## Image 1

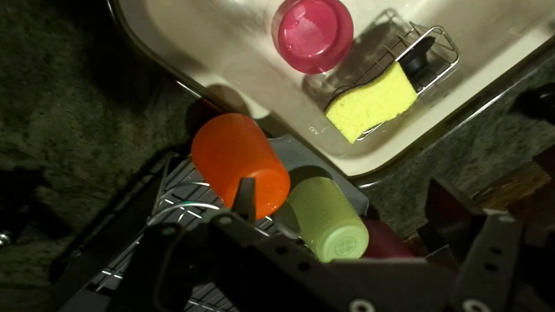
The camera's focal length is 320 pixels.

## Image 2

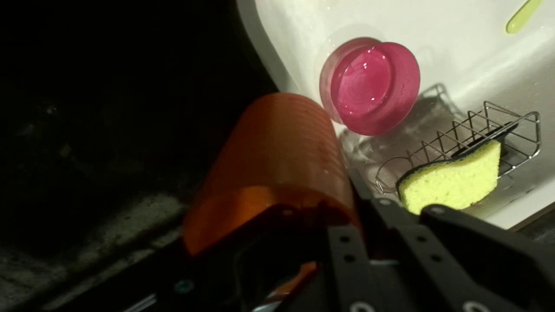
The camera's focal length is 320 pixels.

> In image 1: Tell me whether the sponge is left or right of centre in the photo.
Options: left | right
right
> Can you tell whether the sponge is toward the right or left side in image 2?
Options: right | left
right
